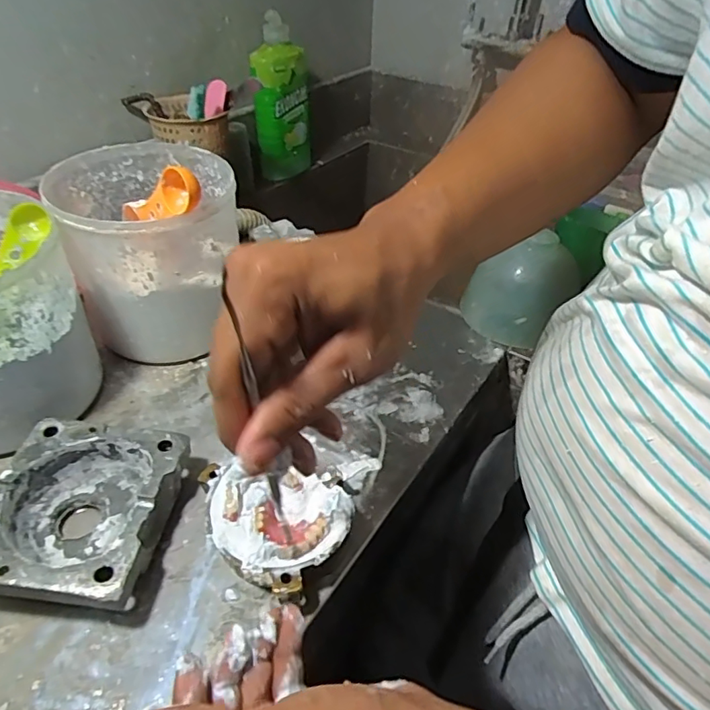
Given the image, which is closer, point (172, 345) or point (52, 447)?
point (52, 447)

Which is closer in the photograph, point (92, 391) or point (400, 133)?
point (92, 391)

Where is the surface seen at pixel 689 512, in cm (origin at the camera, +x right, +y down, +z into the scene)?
(13.5, 6.3, 21.2)

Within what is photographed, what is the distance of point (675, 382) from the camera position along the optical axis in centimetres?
22.2

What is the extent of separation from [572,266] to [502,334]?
0.095 meters

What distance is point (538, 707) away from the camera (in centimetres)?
34.0

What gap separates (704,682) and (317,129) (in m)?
0.904

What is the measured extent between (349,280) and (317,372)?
0.138 ft

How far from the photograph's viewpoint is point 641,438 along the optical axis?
23.2cm

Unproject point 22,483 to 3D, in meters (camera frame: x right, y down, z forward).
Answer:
(-0.232, 0.089, 0.367)

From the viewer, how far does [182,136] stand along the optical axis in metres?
0.613

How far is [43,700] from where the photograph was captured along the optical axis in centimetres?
30.0

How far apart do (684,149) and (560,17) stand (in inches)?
28.39

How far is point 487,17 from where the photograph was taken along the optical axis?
0.863 metres

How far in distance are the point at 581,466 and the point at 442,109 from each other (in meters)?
0.847

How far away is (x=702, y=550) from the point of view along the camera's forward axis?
0.690 ft

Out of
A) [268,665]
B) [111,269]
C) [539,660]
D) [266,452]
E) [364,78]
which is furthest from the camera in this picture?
[364,78]

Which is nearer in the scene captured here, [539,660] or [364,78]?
[539,660]

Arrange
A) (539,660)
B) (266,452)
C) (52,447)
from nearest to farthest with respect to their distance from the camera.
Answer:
(266,452) → (539,660) → (52,447)

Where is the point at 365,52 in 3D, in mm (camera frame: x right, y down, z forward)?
(23, -672, 1166)

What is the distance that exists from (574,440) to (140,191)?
1.556 ft

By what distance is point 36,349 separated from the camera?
15.22 inches

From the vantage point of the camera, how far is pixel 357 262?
0.228 metres
